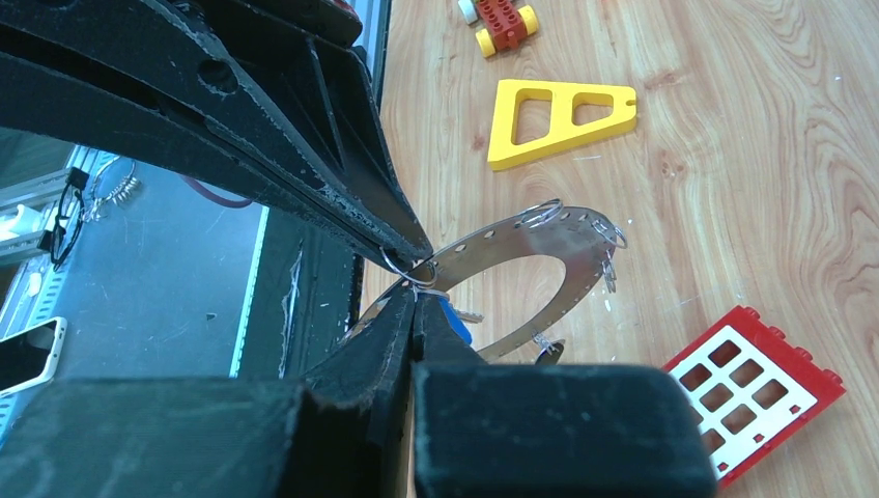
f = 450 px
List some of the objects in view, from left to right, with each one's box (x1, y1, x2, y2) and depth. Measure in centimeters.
white smartphone: [0, 317, 67, 398], 54.3 cm
black cable: [50, 183, 85, 271], 62.4 cm
bunch of metal rings: [84, 156, 141, 222], 64.0 cm
yellow plastic block: [488, 79, 636, 171], 38.4 cm
red white lattice block: [664, 307, 845, 488], 24.7 cm

